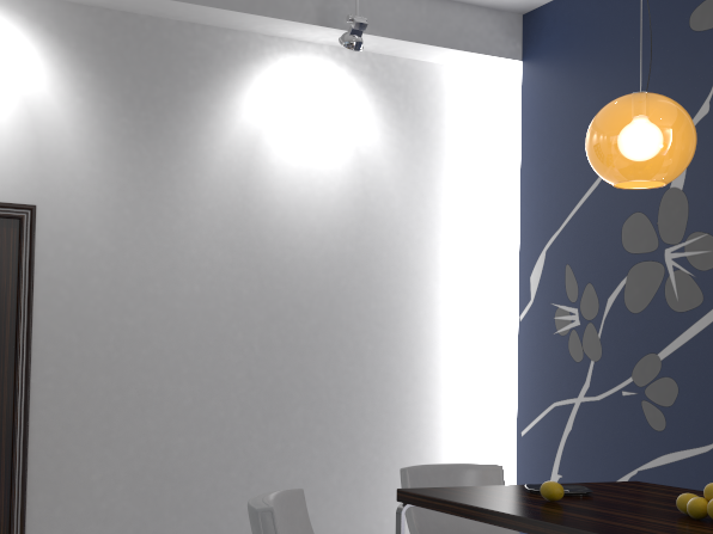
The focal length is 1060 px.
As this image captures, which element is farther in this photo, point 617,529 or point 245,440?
point 245,440

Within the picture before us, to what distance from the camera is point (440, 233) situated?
22.6ft

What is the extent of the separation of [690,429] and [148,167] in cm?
323

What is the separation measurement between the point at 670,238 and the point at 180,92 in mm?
2829

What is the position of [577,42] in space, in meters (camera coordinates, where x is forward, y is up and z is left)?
(6.42, 1.32, -1.30)

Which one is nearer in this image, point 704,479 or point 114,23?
point 704,479

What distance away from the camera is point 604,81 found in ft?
20.3

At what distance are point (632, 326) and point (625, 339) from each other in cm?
9

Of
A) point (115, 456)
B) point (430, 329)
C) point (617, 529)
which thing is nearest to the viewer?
point (617, 529)

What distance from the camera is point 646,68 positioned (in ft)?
19.3

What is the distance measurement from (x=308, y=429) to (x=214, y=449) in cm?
60

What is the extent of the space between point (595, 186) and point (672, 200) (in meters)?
0.63

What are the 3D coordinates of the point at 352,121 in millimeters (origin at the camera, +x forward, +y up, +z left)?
(6634, 901, 29)

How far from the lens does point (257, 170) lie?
6314mm

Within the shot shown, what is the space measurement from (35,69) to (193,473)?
2404mm

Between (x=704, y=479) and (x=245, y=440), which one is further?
(x=245, y=440)

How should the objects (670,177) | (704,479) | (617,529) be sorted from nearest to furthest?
(617,529)
(670,177)
(704,479)

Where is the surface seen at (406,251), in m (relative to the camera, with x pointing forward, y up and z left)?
(6.75, 0.10, -0.31)

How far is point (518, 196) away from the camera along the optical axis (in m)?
7.18

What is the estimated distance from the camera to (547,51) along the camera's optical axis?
667cm

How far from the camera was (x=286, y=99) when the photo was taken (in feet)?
21.1

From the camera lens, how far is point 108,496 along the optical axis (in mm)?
5740

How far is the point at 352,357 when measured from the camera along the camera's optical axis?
21.4 feet
